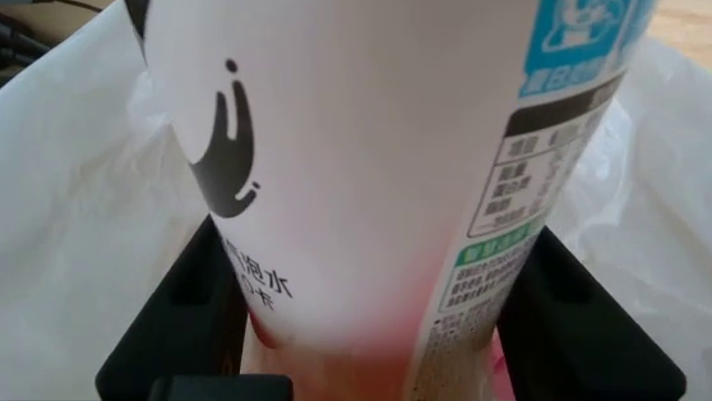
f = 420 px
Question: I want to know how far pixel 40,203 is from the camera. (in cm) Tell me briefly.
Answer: Estimated at 10.3 cm.

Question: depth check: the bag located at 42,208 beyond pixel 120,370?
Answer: Yes

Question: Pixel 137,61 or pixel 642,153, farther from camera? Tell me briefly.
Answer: The farther one is pixel 642,153.

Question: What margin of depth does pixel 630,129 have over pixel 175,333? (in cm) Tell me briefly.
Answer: Close to 6.7 cm.

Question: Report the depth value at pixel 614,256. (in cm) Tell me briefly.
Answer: I'd estimate 14.7 cm.

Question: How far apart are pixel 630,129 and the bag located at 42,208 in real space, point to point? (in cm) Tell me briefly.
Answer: 17.5 cm or so.

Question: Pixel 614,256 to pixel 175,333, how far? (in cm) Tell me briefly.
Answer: Looks like 14.0 cm.

